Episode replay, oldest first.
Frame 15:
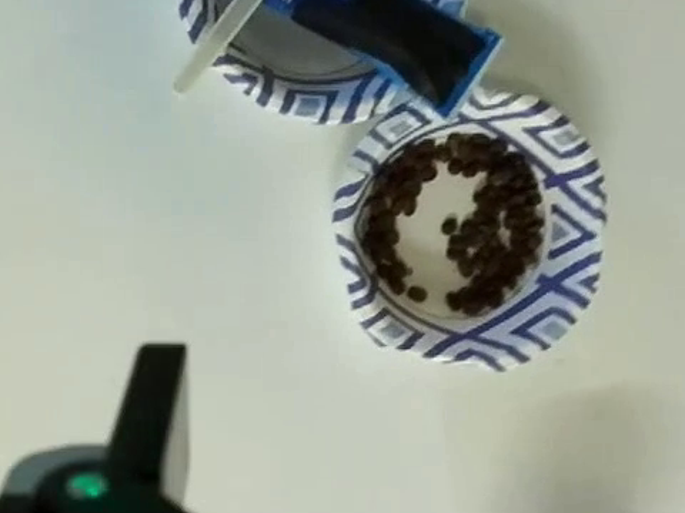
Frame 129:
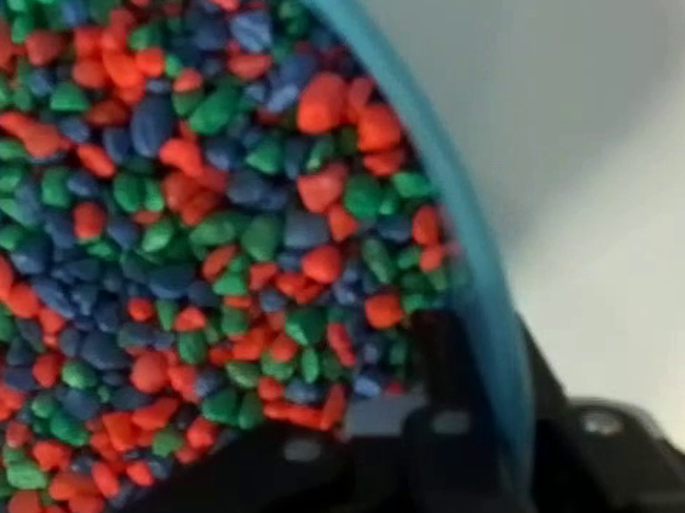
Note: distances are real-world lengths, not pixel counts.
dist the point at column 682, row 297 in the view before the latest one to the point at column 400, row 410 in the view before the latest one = 17.2 cm.
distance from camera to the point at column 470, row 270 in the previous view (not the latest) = 55.3 cm.
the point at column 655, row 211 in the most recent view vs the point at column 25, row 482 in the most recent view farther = The point at column 25, row 482 in the most recent view.
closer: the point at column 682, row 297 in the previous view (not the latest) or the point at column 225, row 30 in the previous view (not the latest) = The point at column 225, row 30 in the previous view (not the latest).
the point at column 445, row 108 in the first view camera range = 49.6 cm.
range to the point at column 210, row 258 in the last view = 19.4 cm.
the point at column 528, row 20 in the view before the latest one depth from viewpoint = 55.4 cm.
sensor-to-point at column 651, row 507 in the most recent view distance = 10.5 cm.
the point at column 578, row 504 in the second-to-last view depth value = 59.1 cm.
